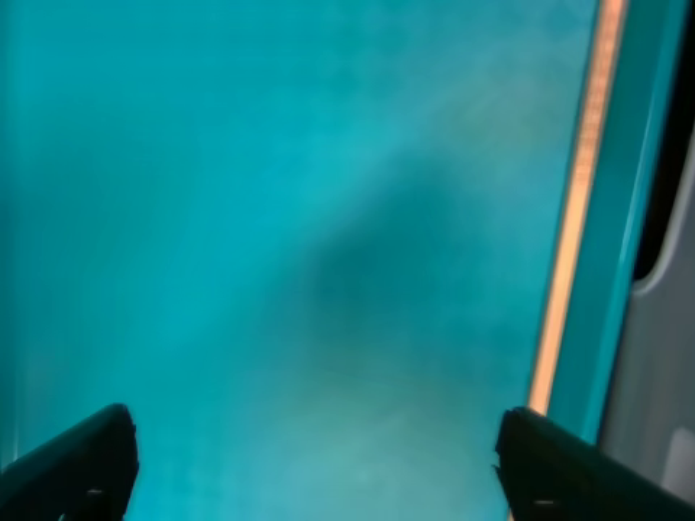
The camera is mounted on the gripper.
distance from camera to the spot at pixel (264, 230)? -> Looks like 21.4 centimetres.
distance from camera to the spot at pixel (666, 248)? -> Looks like 16.0 centimetres.
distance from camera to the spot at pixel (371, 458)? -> Looks like 21.8 centimetres.
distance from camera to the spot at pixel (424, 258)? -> Looks like 20.3 centimetres.
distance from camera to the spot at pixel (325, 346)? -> Looks like 21.6 centimetres.
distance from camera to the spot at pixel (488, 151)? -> Looks like 19.3 centimetres.
